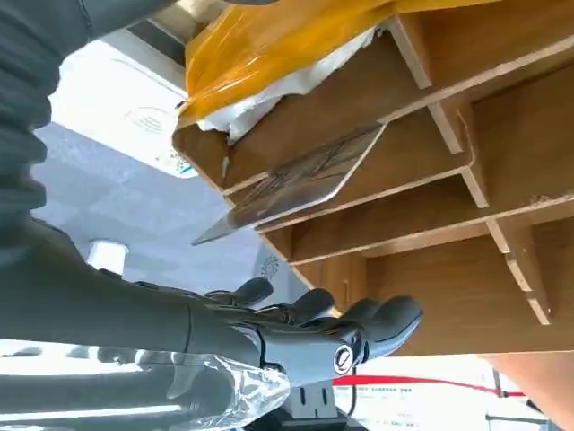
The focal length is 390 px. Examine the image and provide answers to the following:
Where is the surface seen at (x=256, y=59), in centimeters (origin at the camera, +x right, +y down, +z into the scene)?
(-1.0, -5.4, 13.5)

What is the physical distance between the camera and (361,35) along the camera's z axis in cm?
12.1

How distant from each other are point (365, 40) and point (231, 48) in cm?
5.4

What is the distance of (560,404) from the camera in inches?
19.84

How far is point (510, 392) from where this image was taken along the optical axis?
3.482 meters

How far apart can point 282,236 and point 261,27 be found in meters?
0.101

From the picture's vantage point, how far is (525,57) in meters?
0.098

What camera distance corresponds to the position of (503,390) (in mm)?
3508

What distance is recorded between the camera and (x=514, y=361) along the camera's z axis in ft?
1.695

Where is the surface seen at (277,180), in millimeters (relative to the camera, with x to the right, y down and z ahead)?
(-4, -14, 153)

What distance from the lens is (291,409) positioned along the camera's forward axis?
1.125 meters

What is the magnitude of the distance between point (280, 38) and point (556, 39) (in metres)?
0.079

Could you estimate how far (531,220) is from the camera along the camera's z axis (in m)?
0.192

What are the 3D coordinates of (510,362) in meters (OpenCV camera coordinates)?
(0.311, 0.204, 0.521)

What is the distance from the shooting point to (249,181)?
0.555 ft

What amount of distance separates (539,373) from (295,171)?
1.801 ft
